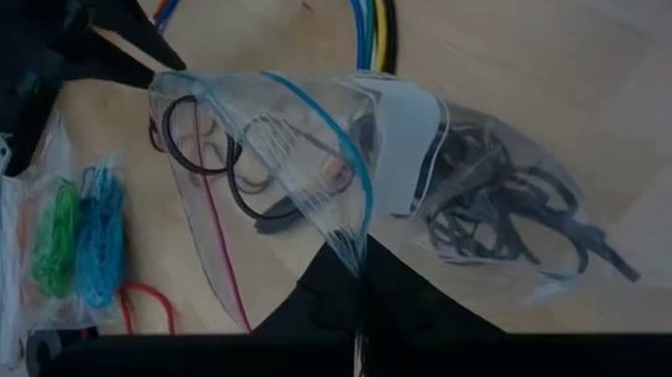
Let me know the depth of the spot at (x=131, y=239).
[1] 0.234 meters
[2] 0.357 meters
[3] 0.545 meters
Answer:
[2] 0.357 meters
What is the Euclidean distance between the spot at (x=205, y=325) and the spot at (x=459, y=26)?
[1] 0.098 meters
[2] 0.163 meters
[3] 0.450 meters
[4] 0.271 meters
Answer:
[4] 0.271 meters
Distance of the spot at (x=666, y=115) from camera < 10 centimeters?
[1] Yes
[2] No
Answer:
[2] No
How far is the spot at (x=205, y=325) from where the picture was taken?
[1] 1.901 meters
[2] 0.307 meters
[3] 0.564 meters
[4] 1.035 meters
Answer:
[2] 0.307 meters
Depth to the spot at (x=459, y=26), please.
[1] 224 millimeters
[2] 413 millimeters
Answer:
[1] 224 millimeters
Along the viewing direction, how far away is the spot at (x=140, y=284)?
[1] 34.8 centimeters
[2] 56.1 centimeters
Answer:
[1] 34.8 centimeters
